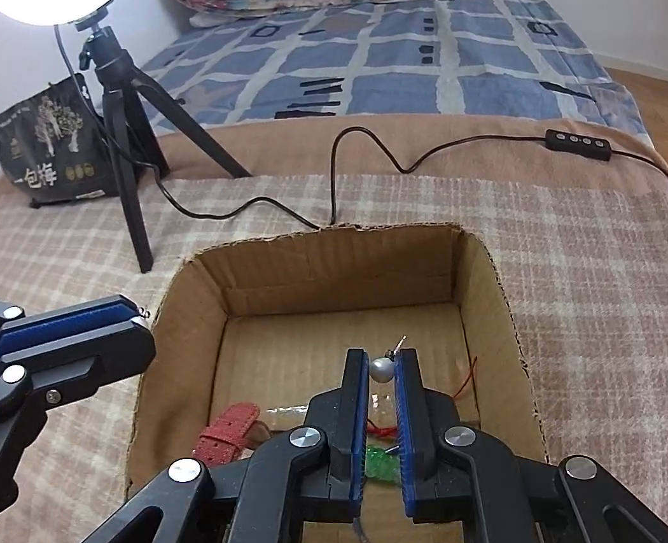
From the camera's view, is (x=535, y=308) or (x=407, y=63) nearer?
(x=535, y=308)

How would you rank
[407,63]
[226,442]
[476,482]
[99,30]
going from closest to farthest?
[476,482] → [226,442] → [99,30] → [407,63]

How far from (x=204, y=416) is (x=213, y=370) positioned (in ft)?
0.10

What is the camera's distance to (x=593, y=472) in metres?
0.06

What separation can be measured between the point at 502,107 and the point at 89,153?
469 mm

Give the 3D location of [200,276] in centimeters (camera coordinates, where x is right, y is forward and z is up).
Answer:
(-8.0, 22.6, -0.3)

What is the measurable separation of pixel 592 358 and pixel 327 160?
0.27 metres

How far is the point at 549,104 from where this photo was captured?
1.284 feet

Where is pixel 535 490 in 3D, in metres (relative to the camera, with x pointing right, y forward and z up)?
(0.039, 0.062, -0.045)

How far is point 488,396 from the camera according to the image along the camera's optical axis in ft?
0.58

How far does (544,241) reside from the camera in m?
0.25

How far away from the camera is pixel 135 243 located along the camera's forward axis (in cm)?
31.0

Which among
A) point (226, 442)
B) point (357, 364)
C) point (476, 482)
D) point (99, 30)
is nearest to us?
point (476, 482)

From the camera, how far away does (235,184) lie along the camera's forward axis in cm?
35.6

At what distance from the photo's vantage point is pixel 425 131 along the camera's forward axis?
358 mm

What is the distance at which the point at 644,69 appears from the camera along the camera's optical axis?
100.1cm

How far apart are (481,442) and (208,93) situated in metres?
0.60

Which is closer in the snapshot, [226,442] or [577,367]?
[226,442]

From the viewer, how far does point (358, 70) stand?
0.52 meters

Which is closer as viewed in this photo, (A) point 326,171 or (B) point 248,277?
(B) point 248,277

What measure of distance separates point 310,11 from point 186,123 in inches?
27.22

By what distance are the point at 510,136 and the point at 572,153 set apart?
6.4 centimetres

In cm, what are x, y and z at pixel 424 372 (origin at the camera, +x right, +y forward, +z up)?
(4.9, 20.9, -5.6)
